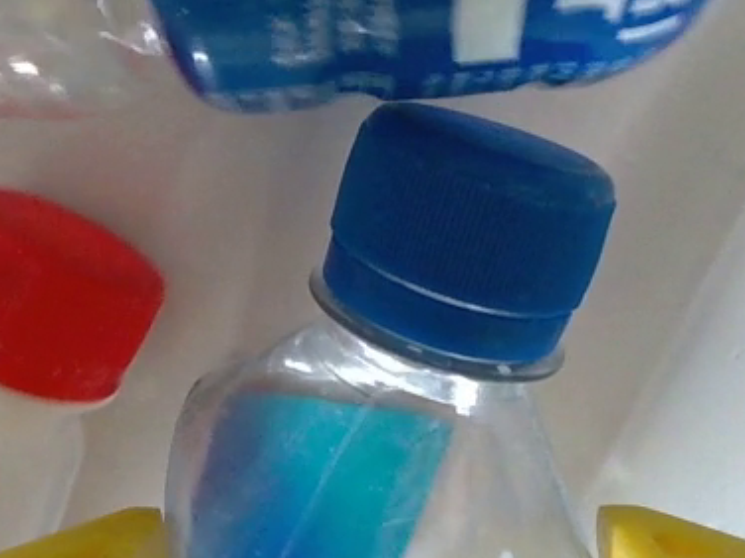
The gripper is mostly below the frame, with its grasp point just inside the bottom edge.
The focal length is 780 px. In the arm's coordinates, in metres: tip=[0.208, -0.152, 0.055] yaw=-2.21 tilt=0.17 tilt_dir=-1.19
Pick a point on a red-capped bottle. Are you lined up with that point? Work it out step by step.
Red-capped bottle: at (30, 291)
Spot straight below the gripper: (380, 549)
Error right in the image ≈ -0.041 m
Error up in the image ≈ 0.030 m
Image right, in the arm's axes = (cos(yaw), sin(yaw)) = (cos(-2.21), sin(-2.21)) = (-0.597, -0.803)
Image up, in the arm's axes = (-sin(yaw), cos(yaw)) = (0.803, -0.597)
Move = error right * image right + error up * image up = -0.041 * (-0.597, -0.803) + 0.030 * (0.803, -0.597) = (0.049, 0.015) m
Target = tip + move = (0.208, -0.152) + (0.049, 0.015) = (0.257, -0.137) m
Length of the move = sqrt(0.049^2 + 0.015^2) = 0.051 m
Lined up (within 0.02 m)? 0.051 >= 0.02, so no
